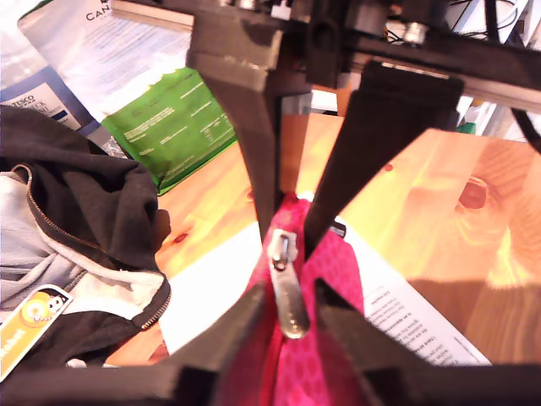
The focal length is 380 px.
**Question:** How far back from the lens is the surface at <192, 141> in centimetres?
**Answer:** The estimated depth of the surface at <192, 141> from the camera is 50.5 centimeters.

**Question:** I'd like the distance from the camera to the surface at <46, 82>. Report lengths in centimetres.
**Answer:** In camera coordinates, the surface at <46, 82> has a depth of 48.2 centimeters.

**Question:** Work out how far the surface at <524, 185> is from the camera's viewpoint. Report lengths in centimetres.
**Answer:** The surface at <524, 185> has a depth from the camera of 36.1 centimeters.

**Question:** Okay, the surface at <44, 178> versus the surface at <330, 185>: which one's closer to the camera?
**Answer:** Of the surface at <44, 178> and the surface at <330, 185>, the lower depth value goes to the surface at <330, 185>.

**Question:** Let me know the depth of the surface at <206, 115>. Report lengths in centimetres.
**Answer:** The depth of the surface at <206, 115> is 50.1 centimeters.

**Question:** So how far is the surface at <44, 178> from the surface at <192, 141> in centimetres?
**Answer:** In the real scene, the surface at <44, 178> and the surface at <192, 141> are separated by 17.5 centimeters, point to point.

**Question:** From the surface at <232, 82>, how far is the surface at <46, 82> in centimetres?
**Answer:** Measured in 3D, the distance from the surface at <232, 82> to the surface at <46, 82> is 47.7 centimeters.

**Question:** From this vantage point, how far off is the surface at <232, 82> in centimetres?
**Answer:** The surface at <232, 82> has a depth from the camera of 11.3 centimeters.

